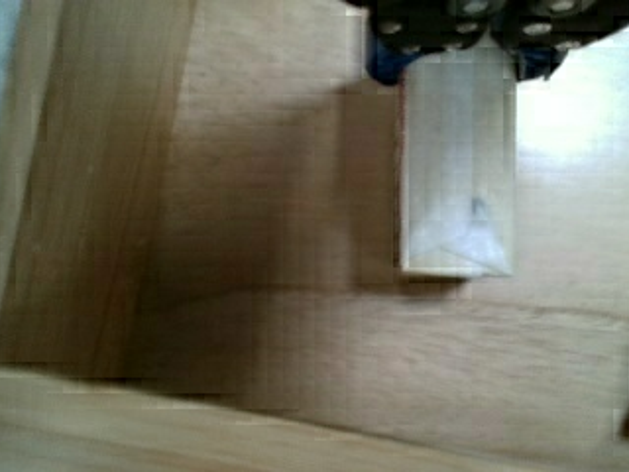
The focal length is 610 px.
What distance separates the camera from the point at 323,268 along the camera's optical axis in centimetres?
20.0

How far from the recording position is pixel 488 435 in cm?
19.7

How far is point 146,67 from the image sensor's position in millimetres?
171

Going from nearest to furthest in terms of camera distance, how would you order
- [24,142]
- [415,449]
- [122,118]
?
1. [415,449]
2. [24,142]
3. [122,118]

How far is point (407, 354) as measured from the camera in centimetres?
19.9

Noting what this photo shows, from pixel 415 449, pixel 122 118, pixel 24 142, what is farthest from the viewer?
pixel 122 118

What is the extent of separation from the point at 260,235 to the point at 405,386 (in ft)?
0.23

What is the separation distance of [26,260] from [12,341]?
0.056 ft

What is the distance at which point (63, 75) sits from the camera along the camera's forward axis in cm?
12.8

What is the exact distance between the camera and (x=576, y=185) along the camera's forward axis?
7.83 inches

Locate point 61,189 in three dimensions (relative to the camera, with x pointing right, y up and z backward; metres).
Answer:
(-0.056, 0.010, -0.137)

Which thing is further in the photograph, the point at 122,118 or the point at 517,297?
the point at 517,297

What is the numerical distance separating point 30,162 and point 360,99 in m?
0.11

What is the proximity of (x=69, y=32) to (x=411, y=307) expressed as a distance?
5.04 inches

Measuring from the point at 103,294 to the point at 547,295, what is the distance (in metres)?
0.14

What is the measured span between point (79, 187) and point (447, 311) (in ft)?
0.39

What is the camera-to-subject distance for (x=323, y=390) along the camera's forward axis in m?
0.20

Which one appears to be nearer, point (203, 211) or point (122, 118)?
point (122, 118)

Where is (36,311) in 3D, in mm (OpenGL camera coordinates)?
(-62, -17, -137)

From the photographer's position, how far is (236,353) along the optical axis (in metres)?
0.20

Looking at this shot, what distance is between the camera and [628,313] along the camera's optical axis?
0.20 m

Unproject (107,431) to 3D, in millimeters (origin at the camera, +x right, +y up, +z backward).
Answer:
(-34, -32, -102)

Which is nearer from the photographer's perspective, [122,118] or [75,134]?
[75,134]
